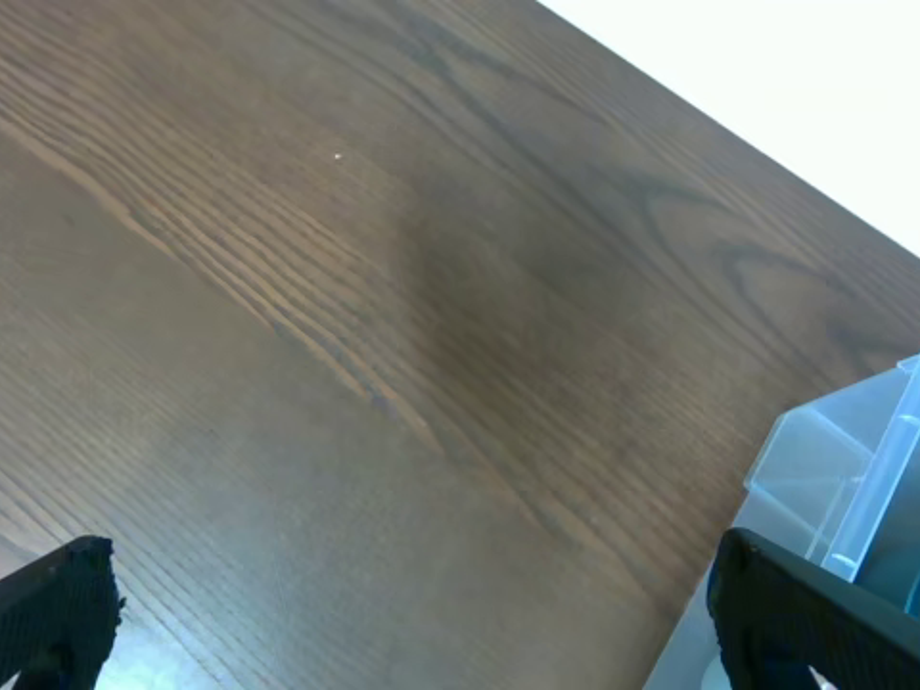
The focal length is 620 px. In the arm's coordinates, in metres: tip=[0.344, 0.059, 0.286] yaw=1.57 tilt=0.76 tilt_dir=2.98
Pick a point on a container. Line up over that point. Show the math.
Container: pixel (880, 472)
Where the gripper would land: (324, 541)
Offset right in the picture ≈ 0.253 m
Offset up in the picture ≈ 0.033 m
Picture right, in the arm's axes = (cos(yaw), sin(yaw)) = (cos(1.57), sin(1.57)) = (0.001, 1.000)
Picture up, in the arm's axes = (-sin(yaw), cos(yaw)) = (-1.000, 0.001)
Move = offset right · picture right + offset up · picture up = 0.253 · (0.001, 1.000) + 0.033 · (-1.000, 0.001) = (-0.033, 0.253) m
New position = tip + move = (0.344, 0.059) + (-0.033, 0.253) = (0.311, 0.312) m
Distance to move = √((-0.033)² + 0.253²) = 0.255 m
Lined up before moving (within 0.02 m)? 0.255 ≥ 0.02, so no
